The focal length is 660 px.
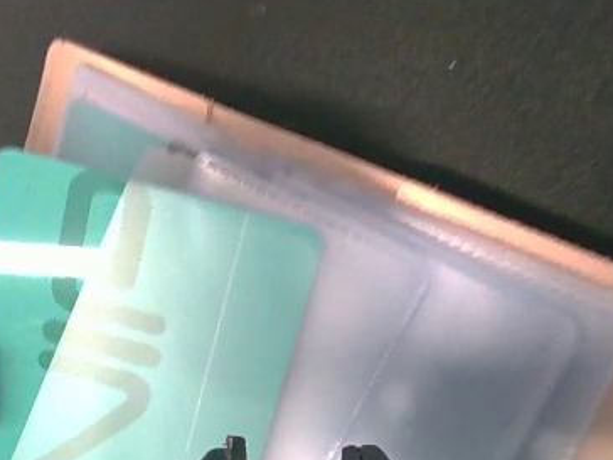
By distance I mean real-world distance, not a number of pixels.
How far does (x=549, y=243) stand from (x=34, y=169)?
81mm

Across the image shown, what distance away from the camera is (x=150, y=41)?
0.155 meters

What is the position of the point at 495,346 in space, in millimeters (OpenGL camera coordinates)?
(30, -18, -104)

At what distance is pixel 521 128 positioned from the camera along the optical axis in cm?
11.1

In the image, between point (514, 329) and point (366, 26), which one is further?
point (366, 26)

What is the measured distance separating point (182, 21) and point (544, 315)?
0.332 ft

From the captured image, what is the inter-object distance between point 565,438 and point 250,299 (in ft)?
0.173

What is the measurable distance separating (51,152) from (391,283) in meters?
0.095

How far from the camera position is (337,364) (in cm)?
11.3

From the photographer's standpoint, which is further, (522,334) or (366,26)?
(366,26)

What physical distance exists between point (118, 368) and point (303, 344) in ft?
0.103

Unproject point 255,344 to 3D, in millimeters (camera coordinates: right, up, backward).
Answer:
(-9, -19, -110)

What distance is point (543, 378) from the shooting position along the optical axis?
0.331 feet

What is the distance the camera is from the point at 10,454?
111 millimetres

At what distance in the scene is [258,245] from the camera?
107 mm

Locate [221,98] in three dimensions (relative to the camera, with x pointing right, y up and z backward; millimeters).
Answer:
(-19, 28, -143)

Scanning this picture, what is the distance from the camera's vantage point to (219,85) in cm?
14.4

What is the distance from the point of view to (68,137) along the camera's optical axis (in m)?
0.157

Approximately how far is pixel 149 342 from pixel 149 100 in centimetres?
6.2

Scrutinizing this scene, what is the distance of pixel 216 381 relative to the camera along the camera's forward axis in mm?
110
